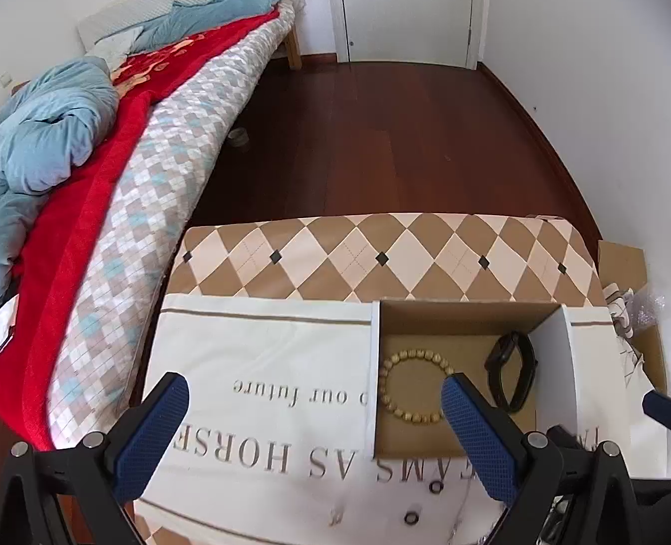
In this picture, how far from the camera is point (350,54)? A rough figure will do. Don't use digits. One hundred sixty-two centimetres.
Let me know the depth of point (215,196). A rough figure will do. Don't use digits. One hundred seven centimetres.
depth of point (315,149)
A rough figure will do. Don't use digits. One hundred sixteen centimetres.
